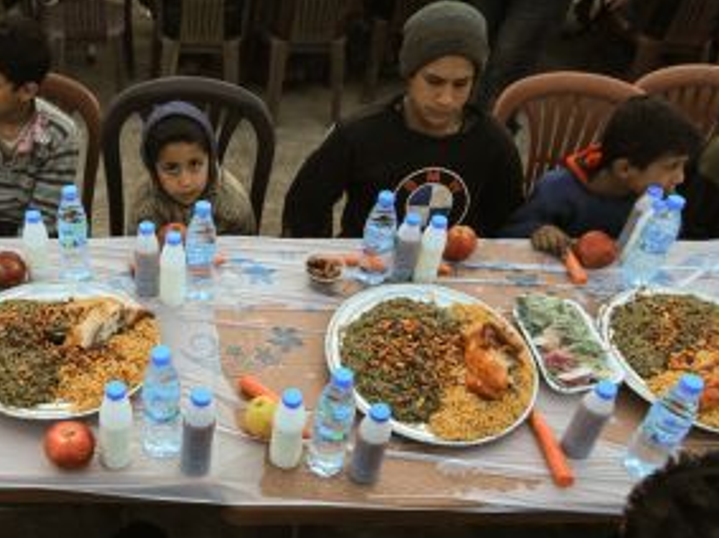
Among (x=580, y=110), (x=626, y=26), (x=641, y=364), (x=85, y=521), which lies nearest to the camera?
(x=641, y=364)

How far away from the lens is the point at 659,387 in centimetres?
232

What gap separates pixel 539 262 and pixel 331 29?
308 cm

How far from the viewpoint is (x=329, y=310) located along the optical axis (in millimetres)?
2493

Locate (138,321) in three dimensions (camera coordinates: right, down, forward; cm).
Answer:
(-65, 15, 227)

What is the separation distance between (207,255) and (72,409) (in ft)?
2.47

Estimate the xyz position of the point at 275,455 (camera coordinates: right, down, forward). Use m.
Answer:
(-0.21, 0.45, 1.93)

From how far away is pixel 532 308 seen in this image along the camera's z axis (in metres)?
2.56

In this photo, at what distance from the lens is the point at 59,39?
16.9 ft

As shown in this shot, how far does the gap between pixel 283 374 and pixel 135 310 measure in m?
0.47

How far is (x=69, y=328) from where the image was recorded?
85.6 inches

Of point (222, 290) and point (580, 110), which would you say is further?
point (580, 110)

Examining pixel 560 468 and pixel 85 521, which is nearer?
pixel 560 468

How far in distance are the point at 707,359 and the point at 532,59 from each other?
3.29m

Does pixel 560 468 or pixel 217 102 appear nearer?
pixel 560 468

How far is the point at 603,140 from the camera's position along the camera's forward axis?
3.12m

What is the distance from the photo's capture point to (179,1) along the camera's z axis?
516 cm

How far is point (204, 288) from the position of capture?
8.22 feet

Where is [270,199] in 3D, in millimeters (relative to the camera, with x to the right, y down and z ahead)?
(-575, -436, 5092)

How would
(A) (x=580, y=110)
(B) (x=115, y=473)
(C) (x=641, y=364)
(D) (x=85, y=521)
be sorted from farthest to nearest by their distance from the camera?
(A) (x=580, y=110) → (D) (x=85, y=521) → (C) (x=641, y=364) → (B) (x=115, y=473)

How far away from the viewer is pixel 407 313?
2454mm

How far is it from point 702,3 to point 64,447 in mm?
5143

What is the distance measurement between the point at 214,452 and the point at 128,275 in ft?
2.71
